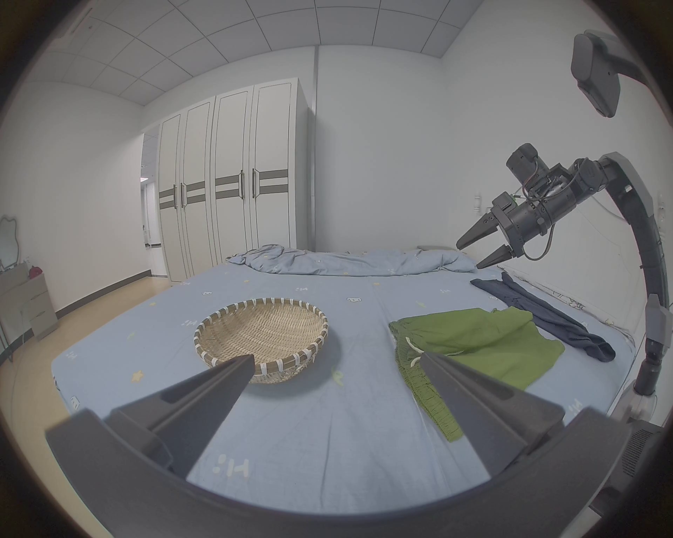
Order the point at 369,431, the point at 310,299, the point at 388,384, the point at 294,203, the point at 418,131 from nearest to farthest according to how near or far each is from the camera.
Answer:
the point at 369,431, the point at 388,384, the point at 310,299, the point at 294,203, the point at 418,131

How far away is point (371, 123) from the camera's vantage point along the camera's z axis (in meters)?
1.56

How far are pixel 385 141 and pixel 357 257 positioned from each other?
1448 millimetres

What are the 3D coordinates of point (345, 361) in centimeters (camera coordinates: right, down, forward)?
(1.6, 19.6, 35.9)

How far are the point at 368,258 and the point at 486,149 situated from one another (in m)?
1.35

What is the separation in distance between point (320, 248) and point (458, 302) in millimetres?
1518

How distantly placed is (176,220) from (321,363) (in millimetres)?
1982

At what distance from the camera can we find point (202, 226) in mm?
1401

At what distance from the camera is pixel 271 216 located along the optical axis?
1.38 m

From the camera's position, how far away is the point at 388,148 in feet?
5.36

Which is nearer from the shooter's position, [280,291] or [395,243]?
[280,291]

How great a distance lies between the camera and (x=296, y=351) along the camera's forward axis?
36.7cm

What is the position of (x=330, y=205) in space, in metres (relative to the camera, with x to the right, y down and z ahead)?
(-0.081, -0.656, 1.823)

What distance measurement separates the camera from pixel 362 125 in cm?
157.4

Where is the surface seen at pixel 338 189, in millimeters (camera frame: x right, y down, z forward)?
(10, -815, 1775)

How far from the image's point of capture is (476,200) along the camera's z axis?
126.4 centimetres

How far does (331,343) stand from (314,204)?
1.65 m

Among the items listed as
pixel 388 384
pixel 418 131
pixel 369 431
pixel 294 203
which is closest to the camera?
pixel 369 431

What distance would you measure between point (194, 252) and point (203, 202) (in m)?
0.49

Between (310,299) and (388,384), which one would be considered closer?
(388,384)

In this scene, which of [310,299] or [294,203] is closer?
[310,299]

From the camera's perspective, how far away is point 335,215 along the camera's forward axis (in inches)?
72.84

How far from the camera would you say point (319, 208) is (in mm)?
1834
